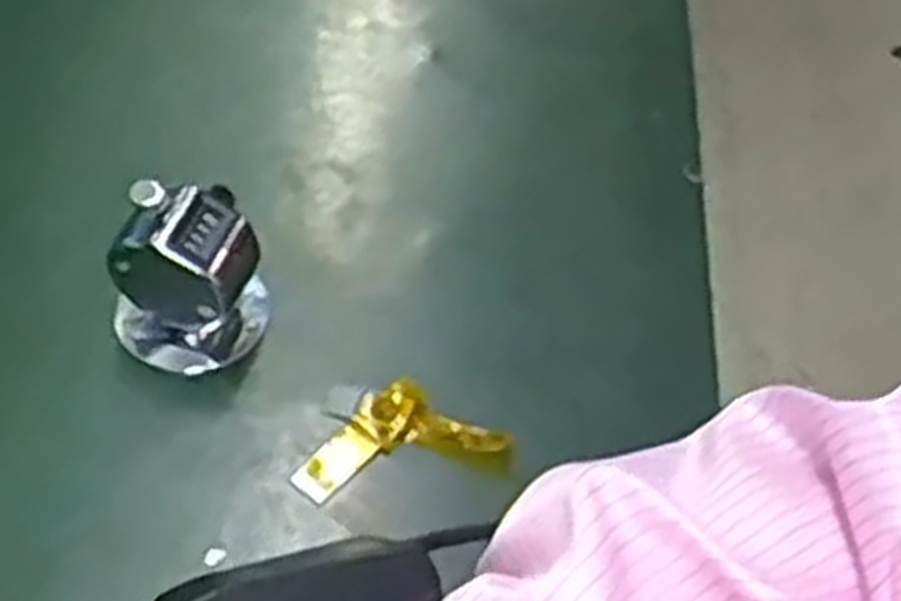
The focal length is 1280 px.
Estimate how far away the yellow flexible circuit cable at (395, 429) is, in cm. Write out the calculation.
Opposite edges: (289, 482), (512, 437)
Real size ≈ 7.6 cm
Apparent size = √((512 − 289)² + (482 − 437)²) = 227 px
Depth = focal length × real size ÷ apparent size = 1280 × 7.6 ÷ 227 = 42.9 cm
